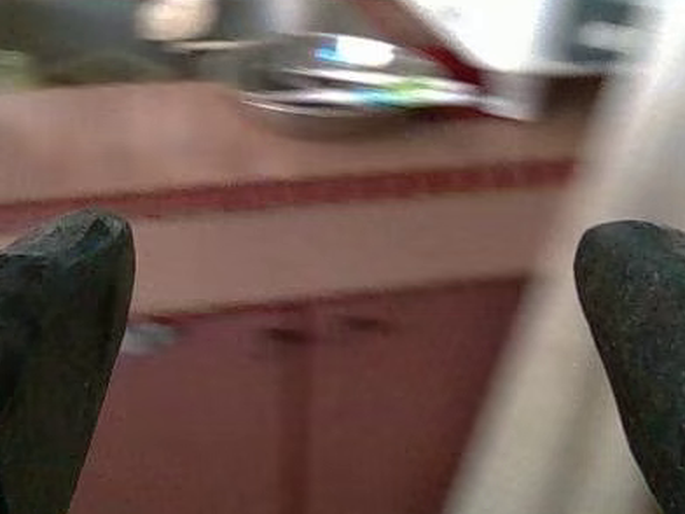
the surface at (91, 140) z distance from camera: 410 mm
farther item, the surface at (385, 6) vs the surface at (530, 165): the surface at (385, 6)
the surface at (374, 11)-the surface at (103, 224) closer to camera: the surface at (103, 224)
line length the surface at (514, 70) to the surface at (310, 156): 135 mm
